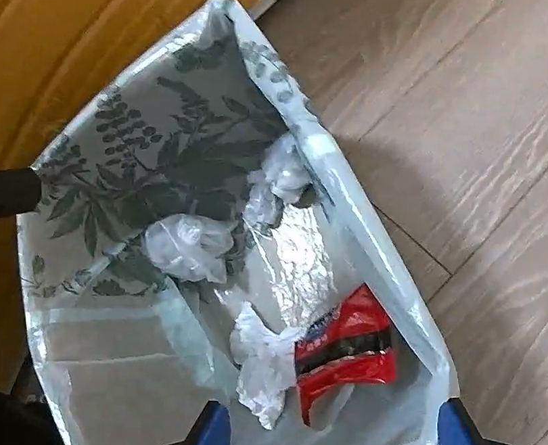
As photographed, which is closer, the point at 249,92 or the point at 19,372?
the point at 249,92

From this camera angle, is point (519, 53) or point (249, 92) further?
point (519, 53)

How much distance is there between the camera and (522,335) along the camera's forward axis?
254 mm

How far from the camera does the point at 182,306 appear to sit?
0.322 metres

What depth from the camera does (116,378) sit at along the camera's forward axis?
0.240m

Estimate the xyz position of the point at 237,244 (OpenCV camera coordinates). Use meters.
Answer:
(-0.031, 0.018, 0.350)

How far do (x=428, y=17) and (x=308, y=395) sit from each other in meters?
0.357

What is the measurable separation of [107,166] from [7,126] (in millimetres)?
119

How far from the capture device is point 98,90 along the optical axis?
0.347 metres

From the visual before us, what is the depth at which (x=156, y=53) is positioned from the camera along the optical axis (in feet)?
0.732

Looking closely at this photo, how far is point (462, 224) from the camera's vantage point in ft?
0.971

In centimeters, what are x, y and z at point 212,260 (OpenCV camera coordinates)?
(-4.9, 3.0, 33.4)

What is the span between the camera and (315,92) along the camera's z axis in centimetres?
38.9

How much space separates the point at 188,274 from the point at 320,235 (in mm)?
110

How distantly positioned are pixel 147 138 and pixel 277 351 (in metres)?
0.182

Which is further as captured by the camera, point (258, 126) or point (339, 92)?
point (339, 92)

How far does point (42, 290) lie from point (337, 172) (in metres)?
0.205

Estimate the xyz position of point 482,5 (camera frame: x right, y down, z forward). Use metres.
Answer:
(0.191, -0.226, 0.336)

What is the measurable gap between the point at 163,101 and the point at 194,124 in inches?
1.30

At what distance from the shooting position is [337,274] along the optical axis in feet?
0.996

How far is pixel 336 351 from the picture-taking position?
239mm

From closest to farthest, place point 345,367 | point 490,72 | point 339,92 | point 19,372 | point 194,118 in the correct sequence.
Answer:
point 345,367
point 194,118
point 490,72
point 339,92
point 19,372

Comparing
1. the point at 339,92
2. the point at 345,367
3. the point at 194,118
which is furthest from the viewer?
the point at 339,92
